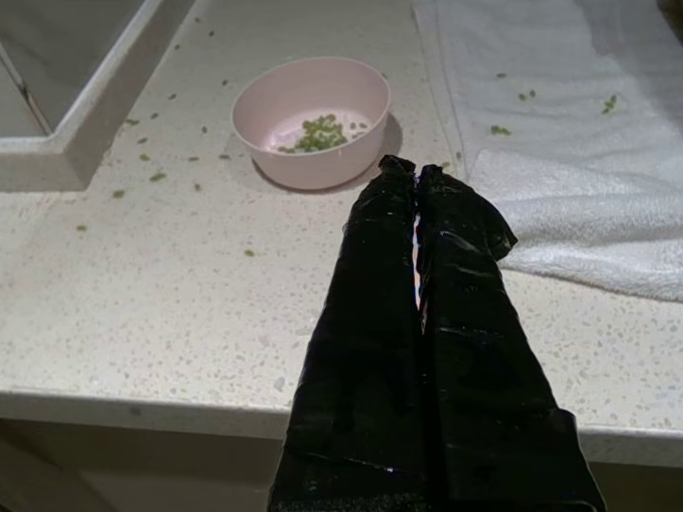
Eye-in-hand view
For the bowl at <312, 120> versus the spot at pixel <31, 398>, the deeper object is the bowl at <312, 120>.
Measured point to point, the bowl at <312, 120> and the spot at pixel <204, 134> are 9 cm apart.
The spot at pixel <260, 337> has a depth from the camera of 38 cm.
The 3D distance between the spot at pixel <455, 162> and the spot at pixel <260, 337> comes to 20 cm.
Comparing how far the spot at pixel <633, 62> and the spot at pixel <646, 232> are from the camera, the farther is the spot at pixel <633, 62>.
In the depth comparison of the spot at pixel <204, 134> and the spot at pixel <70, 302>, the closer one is the spot at pixel <70, 302>.
